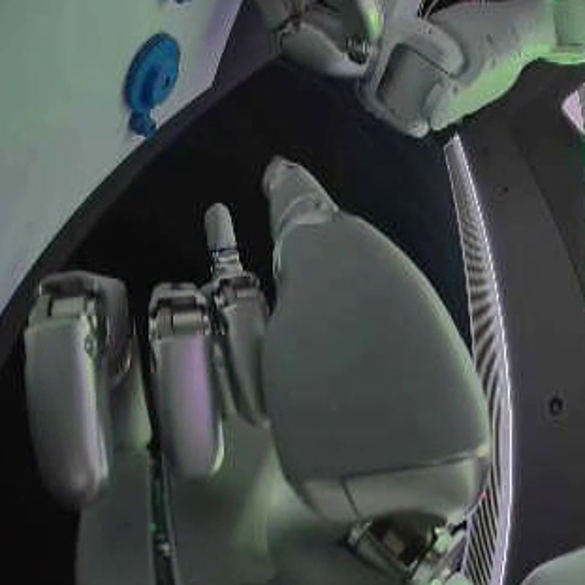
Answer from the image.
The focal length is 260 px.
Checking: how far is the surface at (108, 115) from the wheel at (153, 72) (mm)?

47 millimeters.

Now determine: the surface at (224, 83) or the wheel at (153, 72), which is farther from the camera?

The surface at (224, 83).

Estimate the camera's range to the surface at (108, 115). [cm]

15.1 centimeters.

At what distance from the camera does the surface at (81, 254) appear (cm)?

23.2 centimeters.

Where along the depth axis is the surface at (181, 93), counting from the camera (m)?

0.249 meters.

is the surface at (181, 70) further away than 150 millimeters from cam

Yes.

